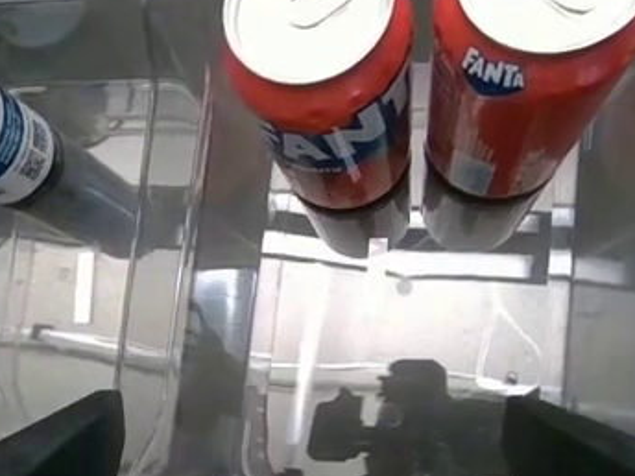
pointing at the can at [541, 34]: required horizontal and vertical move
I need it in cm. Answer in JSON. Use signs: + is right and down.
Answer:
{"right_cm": 7.0, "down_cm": -6.9}
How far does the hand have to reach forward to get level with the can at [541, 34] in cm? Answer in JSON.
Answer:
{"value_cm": 9.1}
